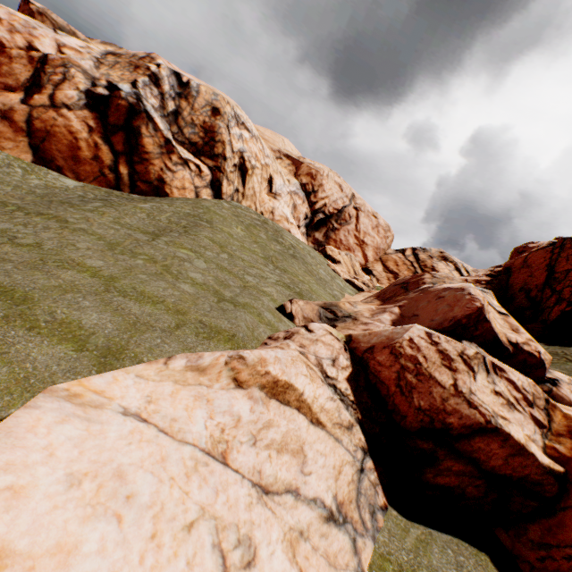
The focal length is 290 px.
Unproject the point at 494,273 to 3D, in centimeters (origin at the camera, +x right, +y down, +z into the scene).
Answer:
(2702, -156, 3703)

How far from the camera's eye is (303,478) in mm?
6648

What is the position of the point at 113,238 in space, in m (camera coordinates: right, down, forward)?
(-9.10, -2.53, 15.12)

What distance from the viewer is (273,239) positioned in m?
28.3

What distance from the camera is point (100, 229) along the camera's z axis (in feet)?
51.3

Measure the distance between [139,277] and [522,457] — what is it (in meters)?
14.2

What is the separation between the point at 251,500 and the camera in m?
5.52

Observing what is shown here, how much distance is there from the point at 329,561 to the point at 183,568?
328 centimetres

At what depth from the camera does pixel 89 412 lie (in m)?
4.96

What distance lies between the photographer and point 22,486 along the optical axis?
139 inches

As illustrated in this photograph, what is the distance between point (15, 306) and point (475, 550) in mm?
13716

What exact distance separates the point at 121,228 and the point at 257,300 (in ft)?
31.2

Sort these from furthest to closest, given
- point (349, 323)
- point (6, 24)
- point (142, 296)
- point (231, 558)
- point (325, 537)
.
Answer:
1. point (6, 24)
2. point (349, 323)
3. point (142, 296)
4. point (325, 537)
5. point (231, 558)

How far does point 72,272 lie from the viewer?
10.6 m

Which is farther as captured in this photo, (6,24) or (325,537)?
(6,24)

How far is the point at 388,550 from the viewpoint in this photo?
6.68 metres

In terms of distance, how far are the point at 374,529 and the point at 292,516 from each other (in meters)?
2.60

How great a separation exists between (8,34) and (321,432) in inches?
1454

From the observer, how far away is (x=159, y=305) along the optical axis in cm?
1044

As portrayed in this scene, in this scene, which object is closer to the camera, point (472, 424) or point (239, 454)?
point (239, 454)

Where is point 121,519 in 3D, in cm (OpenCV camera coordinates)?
(-222, 316, 386)

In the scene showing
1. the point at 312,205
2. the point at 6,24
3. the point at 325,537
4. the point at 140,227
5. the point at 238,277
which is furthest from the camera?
the point at 312,205
